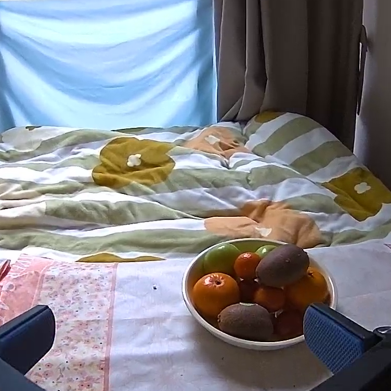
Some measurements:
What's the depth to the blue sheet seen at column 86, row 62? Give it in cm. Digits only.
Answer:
156.2
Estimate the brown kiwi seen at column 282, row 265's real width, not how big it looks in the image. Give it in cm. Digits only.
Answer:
4.7
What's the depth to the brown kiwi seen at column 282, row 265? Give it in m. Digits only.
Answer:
0.443
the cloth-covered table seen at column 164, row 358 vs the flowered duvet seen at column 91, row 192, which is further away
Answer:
flowered duvet
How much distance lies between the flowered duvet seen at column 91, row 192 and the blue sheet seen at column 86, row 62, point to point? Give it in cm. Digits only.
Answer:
78.3
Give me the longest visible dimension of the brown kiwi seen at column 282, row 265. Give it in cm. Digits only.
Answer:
6.9
